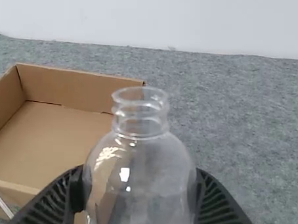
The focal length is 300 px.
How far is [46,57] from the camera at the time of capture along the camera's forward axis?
1.438ft

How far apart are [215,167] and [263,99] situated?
13.1 centimetres

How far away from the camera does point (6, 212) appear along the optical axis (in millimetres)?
221

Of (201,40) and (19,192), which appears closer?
(19,192)

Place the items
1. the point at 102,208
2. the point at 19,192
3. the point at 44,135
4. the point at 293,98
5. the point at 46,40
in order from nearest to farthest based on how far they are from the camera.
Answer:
the point at 102,208 → the point at 19,192 → the point at 44,135 → the point at 293,98 → the point at 46,40

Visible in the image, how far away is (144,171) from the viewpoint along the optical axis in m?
0.108

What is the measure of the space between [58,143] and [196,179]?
0.220 meters

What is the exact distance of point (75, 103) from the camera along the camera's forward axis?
0.341m

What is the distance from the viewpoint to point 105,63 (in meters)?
0.427

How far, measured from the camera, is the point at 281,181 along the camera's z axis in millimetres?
278

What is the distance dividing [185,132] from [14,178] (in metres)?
0.178

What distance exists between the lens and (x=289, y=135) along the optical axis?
0.324 metres

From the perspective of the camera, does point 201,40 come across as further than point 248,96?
Yes

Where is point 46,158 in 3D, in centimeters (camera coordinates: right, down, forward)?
(-10.2, 4.6, 28.9)

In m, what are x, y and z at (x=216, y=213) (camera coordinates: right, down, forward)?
(0.021, 0.033, 0.096)

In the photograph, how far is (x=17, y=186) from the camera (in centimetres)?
20.4

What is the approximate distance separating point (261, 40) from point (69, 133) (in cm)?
30.2
